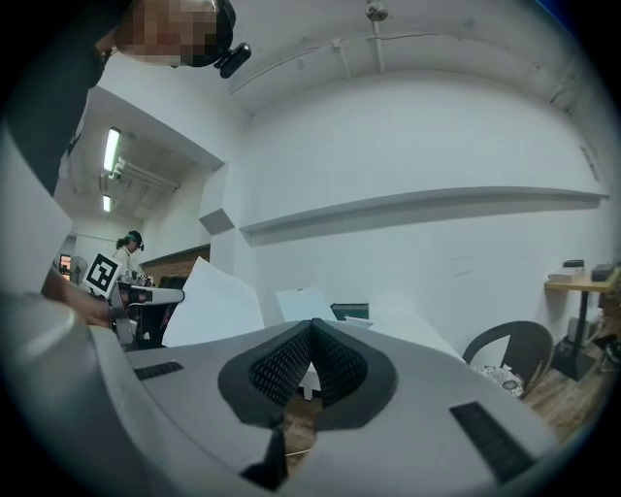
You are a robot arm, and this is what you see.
Is the surface at (207, 194) out past 20 inches from the camera? (yes/no)
Yes.
Is the surface at (333, 259) more in the foreground than the surface at (187, 182)? (yes/no)
Yes.
Need depth of the surface at (445, 257) from the camera.
29.2 inches.
Camera distance of the surface at (410, 248)?
33.0 inches.
Tell me how far into the scene the surface at (276, 309) sits, measured from the camera.
45.0 inches.
Tell me the distance between the camera and the surface at (333, 258).
40.3 inches.
